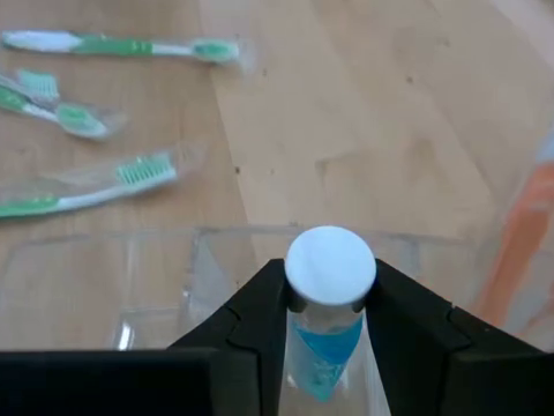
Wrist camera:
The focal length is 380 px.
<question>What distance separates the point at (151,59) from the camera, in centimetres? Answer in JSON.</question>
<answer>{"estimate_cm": 26.9}</answer>
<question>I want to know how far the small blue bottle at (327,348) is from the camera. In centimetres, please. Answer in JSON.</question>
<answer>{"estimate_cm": 10.2}</answer>
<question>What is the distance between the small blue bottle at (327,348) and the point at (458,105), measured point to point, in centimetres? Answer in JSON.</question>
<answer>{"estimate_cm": 20.5}</answer>
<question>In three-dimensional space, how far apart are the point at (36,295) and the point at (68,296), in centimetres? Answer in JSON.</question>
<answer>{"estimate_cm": 1.7}</answer>
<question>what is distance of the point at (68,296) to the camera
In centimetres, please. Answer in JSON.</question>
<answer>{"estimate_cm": 18.7}</answer>
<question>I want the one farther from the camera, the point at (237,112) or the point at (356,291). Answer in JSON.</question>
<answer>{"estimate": "point at (237,112)"}</answer>
